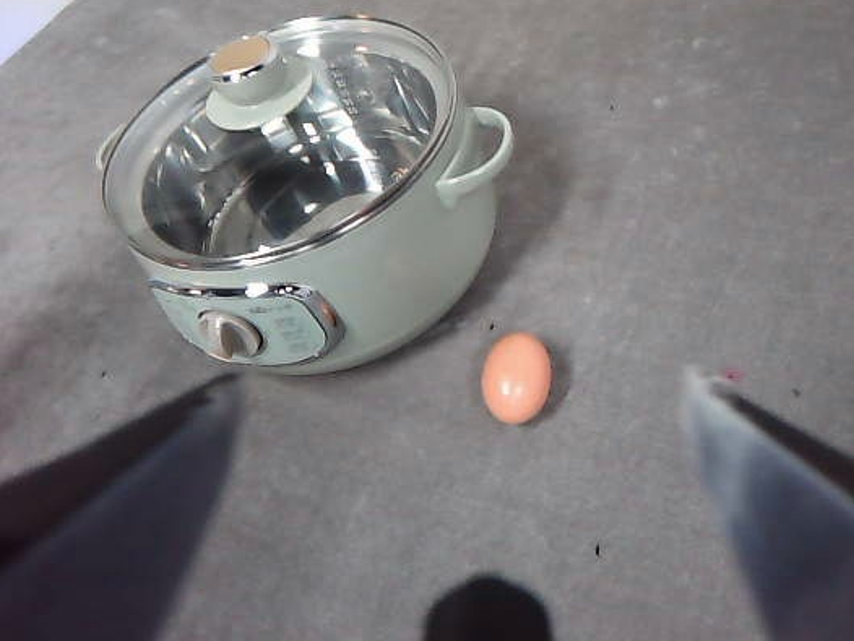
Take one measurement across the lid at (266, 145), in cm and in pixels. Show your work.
True size ≈ 23.1 cm
Edges: (113, 215), (447, 65)
Apparent size = √((447 − 113)² + (215 − 65)²) = 366 px
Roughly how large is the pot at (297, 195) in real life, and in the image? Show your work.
True size ≈ 21.7 cm
Edges: (157, 298), (459, 97)
Apparent size = √((459 − 157)² + (298 − 97)²) = 363 px
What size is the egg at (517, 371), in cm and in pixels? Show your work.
True size ≈ 5.4 cm
Edges: (517, 333), (517, 422)
Apparent size = 422 − 333 = 89 px
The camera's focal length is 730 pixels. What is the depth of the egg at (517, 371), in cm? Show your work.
Depth = focal length × true size / apparent size = 730 × 5.4 / 89 = 44.3 cm
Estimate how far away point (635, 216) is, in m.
0.54
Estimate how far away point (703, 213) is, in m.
0.53
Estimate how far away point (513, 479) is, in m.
0.43
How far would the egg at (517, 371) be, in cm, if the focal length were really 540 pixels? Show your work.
Depth = focal length × true size / apparent size = 540 × 5.4 / 89 = 32.8 cm
